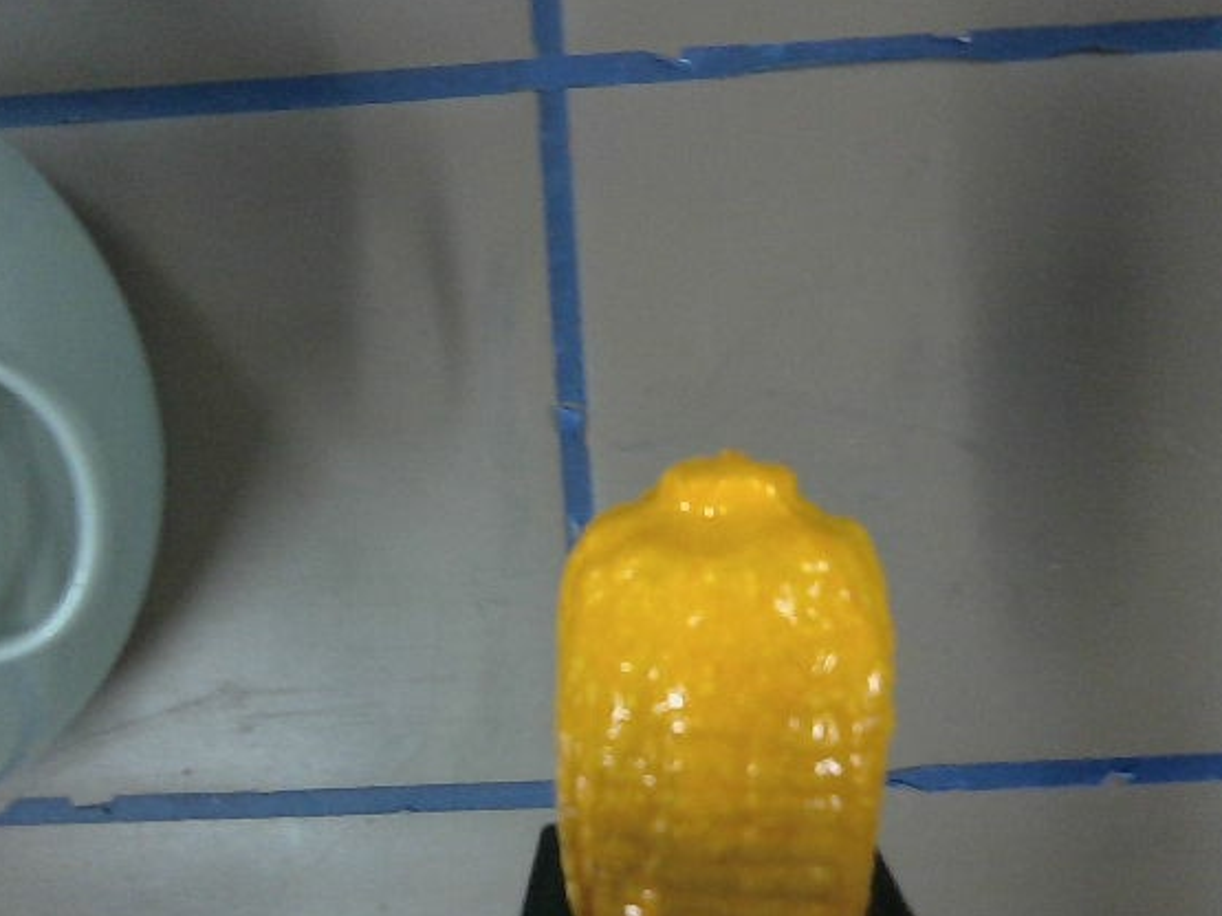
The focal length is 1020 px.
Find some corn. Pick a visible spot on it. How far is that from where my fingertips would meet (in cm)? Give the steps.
Where the fingertips would meet: at (703, 890), depth ≈ 16.0 cm
Corn: at (725, 635), depth ≈ 12.5 cm
Ahead = object depth - fingertip depth = 12.5 - 16.0 = -3.5 cm
Right of the fingertips ≈ 0.0 cm
Down from the fingertips ≈ -4.4 cm
Straight-line distance = √(ahead² + right² + down²) = √((-3.5)² + 0.0² + (-4.4)²) = 5.6 cm
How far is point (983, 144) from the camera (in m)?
0.321
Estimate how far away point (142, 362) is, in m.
0.309
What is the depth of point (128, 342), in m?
0.305
